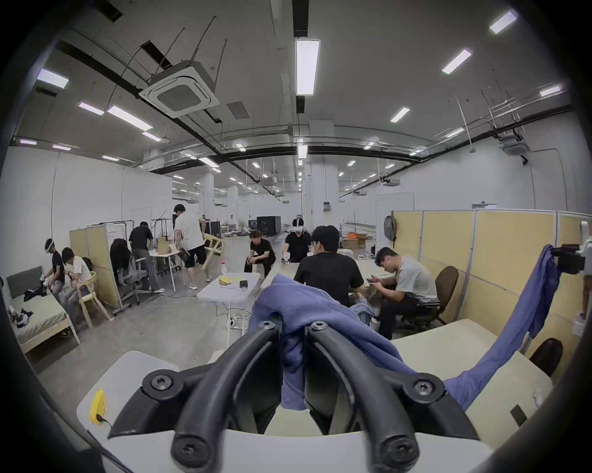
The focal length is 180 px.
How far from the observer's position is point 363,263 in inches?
108.15

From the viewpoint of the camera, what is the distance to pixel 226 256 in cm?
582.2

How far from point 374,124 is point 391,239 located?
5.800 meters

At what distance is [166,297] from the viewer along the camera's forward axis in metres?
2.498

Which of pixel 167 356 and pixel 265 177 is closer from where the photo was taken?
pixel 167 356

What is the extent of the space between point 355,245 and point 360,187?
302.9cm

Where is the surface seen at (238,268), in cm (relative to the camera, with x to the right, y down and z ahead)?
(-156.2, 83.1, 454.3)

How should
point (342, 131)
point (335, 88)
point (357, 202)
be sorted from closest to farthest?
point (335, 88), point (342, 131), point (357, 202)

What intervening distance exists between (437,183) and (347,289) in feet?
25.647

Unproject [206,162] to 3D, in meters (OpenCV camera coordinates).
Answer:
(-3.091, -2.588, 5.190)

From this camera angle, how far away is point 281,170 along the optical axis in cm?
751.7

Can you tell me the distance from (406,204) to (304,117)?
5292 millimetres

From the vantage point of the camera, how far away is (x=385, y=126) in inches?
232.09

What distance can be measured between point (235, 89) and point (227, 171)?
4.093 metres

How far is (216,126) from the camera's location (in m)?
5.743

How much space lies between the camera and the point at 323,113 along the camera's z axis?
550.8 cm

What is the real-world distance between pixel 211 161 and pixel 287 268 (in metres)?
4.832

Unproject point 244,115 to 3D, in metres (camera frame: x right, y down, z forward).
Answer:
(-1.923, -4.513, 5.280)

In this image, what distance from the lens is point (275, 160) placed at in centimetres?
732.1

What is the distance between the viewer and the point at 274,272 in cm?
252.4

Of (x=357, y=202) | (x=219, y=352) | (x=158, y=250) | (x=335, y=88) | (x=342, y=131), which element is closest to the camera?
(x=219, y=352)

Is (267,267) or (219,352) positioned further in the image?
(267,267)
